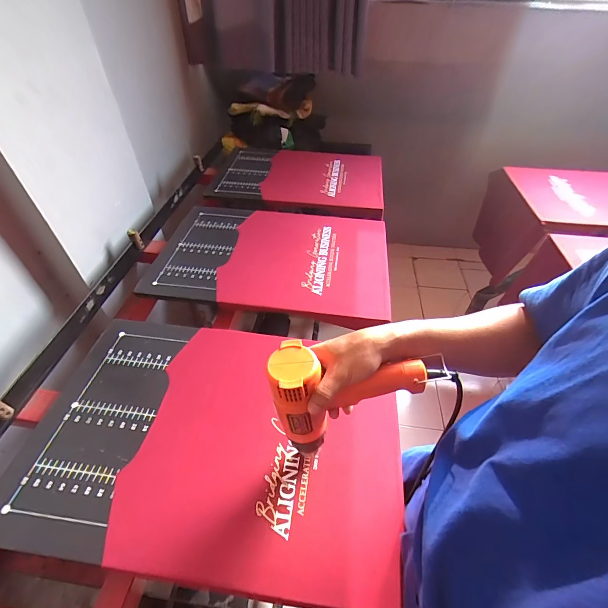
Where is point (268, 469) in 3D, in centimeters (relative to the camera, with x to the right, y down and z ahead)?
(-5.4, 25.6, 50.8)

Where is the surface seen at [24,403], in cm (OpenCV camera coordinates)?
(-51.7, 18.4, 60.7)

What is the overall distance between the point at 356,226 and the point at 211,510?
817 millimetres

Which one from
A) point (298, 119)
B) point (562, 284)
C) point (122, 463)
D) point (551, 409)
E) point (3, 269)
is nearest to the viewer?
point (551, 409)

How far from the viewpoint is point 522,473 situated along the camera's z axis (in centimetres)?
26.3

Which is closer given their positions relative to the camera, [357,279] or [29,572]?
[29,572]

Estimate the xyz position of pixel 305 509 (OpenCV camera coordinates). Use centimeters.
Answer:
(0.3, 29.5, 46.9)

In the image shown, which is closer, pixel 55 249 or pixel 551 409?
pixel 551 409

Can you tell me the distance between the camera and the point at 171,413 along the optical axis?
570 mm

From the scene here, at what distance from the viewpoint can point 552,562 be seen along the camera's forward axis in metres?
0.23

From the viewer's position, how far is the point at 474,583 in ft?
0.91

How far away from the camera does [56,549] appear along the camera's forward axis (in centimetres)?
43.6

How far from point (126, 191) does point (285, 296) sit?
2.049 feet

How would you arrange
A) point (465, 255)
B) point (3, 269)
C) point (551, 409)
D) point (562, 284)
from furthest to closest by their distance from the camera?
1. point (465, 255)
2. point (3, 269)
3. point (562, 284)
4. point (551, 409)

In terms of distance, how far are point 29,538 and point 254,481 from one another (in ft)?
1.00

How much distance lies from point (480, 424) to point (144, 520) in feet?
1.49

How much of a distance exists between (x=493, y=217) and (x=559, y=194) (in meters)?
0.23

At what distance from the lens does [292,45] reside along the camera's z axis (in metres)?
1.38

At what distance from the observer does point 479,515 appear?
0.28m

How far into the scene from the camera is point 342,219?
102.5 centimetres

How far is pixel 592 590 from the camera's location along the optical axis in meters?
0.20

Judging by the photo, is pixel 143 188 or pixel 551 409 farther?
pixel 143 188

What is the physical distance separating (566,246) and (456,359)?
35.56 inches
